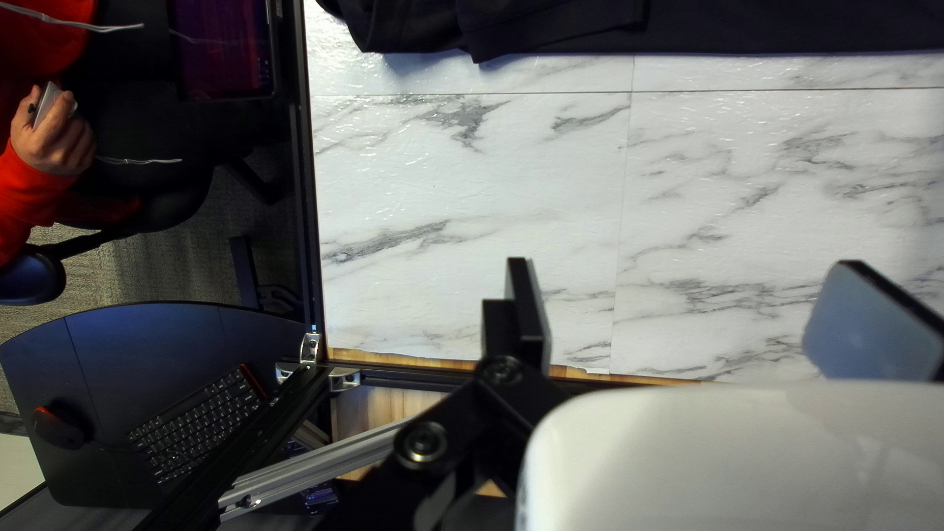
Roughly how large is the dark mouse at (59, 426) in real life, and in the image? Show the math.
Actual size ≈ 10.3 cm
Edges: (33, 411), (85, 442)
Size in the image = √((85 − 33)² + (442 − 411)²) = 61 px
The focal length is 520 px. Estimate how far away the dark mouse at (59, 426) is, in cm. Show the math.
Depth = focal length × actual size ÷ size in the image = 520 × 10.3 ÷ 61 = 87.8 cm
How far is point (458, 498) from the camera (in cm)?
10.3
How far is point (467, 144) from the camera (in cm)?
49.8
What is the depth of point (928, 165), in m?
0.44
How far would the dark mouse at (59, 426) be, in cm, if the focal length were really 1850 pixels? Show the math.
Depth = focal length × actual size ÷ size in the image = 1850 × 10.3 ÷ 61 = 312.4 cm
